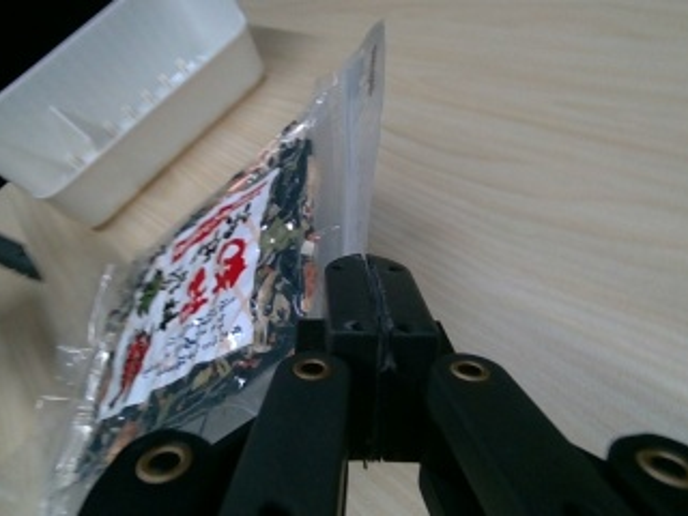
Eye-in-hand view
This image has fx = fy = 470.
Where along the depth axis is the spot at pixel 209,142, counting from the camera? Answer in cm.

38.8 cm

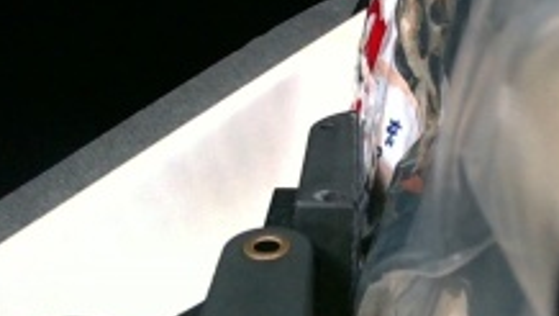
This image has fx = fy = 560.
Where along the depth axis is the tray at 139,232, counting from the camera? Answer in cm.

23.2 cm

